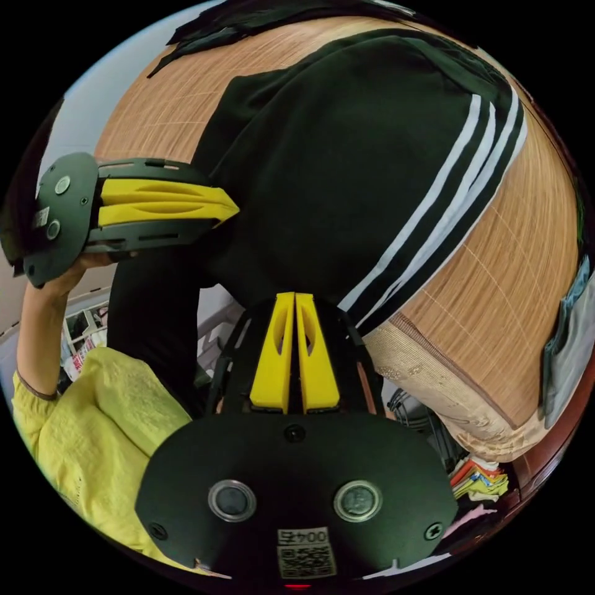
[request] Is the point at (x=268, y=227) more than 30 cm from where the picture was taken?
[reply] No
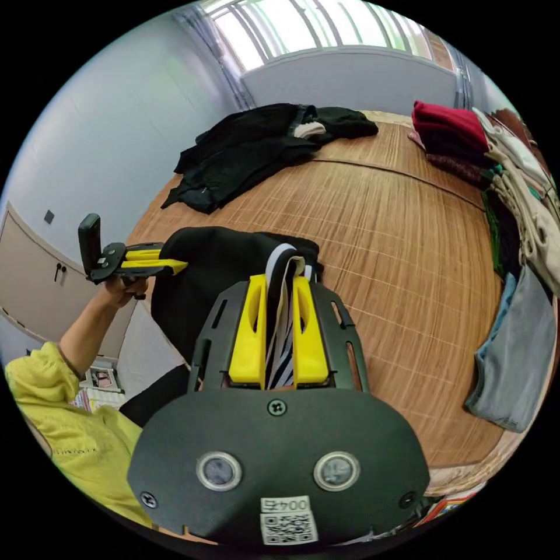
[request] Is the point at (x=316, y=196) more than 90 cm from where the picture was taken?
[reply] No
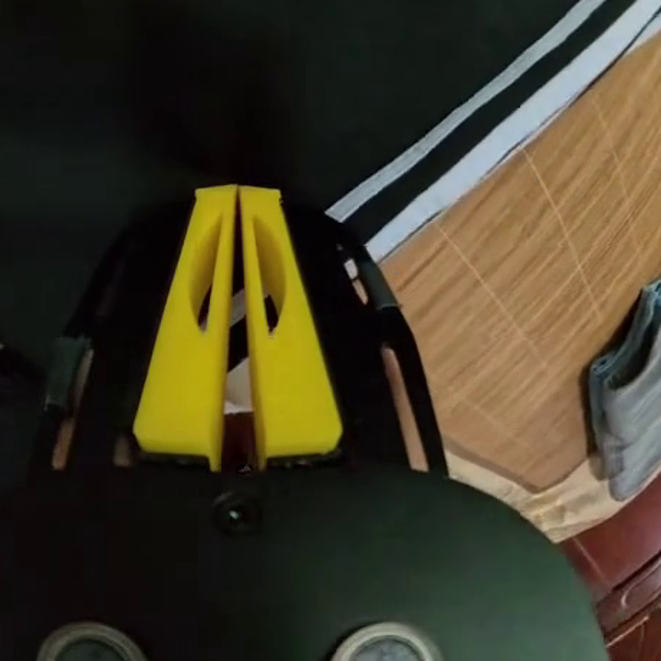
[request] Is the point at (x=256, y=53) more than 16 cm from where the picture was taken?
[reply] No
